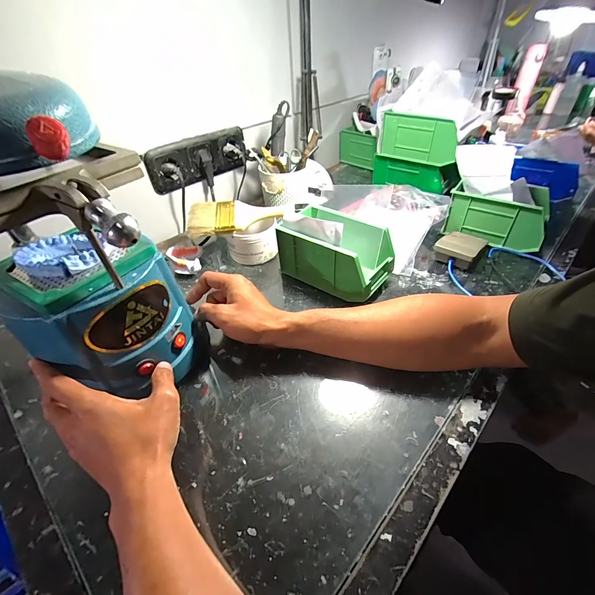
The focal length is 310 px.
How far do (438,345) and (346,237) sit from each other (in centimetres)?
25.9

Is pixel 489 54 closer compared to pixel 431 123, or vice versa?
pixel 431 123

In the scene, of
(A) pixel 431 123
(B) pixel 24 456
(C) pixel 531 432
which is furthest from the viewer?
(C) pixel 531 432

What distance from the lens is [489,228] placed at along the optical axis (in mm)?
551

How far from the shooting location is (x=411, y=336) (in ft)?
1.137

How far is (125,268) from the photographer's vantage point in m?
0.316

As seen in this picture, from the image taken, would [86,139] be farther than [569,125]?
No

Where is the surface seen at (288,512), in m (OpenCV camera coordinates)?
(-0.008, 0.195, 0.273)

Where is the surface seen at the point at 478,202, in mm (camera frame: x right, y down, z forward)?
(316, -163, 538)

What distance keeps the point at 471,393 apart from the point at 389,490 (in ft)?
0.497

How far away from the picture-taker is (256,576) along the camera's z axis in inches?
9.52

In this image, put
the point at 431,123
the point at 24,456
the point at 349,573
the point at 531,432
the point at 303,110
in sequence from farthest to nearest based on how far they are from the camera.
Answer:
1. the point at 531,432
2. the point at 303,110
3. the point at 431,123
4. the point at 24,456
5. the point at 349,573

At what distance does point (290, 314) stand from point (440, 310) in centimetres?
17.4

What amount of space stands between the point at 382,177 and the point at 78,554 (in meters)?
0.783

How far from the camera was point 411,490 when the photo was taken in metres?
0.279

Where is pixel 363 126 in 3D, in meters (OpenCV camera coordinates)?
(0.182, -0.457, 0.861)

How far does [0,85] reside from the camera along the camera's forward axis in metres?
0.215

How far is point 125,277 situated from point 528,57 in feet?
4.264

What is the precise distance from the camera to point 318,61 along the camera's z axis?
3.066 feet

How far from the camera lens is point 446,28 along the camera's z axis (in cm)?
96.0

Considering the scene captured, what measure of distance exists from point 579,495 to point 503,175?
0.495 meters

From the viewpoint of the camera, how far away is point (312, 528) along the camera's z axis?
10.31 inches

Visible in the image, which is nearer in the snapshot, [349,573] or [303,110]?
[349,573]
